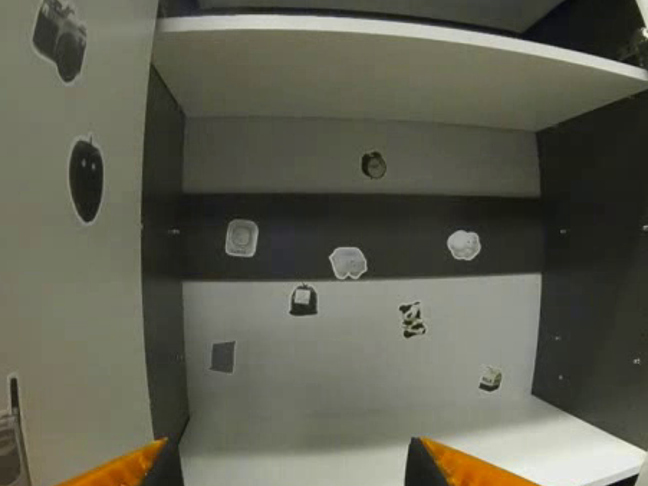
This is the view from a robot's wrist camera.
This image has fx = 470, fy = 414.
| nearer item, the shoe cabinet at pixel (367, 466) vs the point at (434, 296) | The shoe cabinet at pixel (367, 466) |
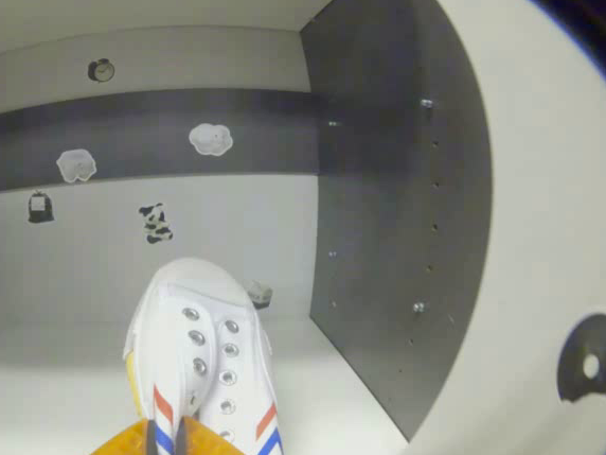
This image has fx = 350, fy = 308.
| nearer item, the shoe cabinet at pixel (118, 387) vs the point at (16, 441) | The point at (16, 441) |
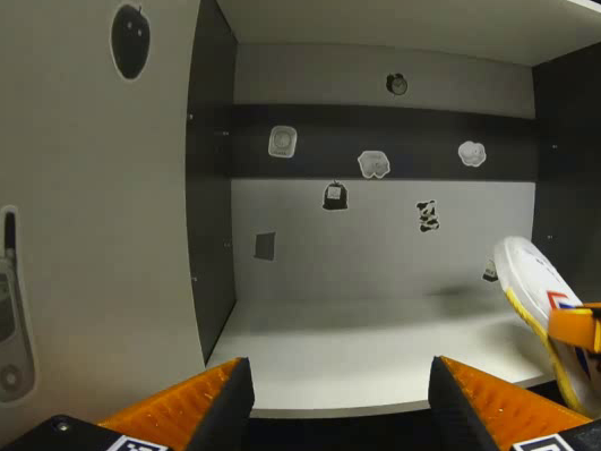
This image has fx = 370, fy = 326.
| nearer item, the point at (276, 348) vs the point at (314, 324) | The point at (276, 348) |
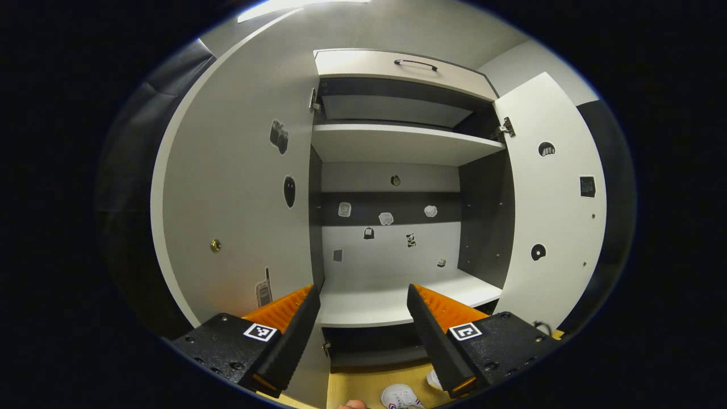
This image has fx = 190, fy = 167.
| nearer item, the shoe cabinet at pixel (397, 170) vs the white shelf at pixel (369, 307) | The white shelf |
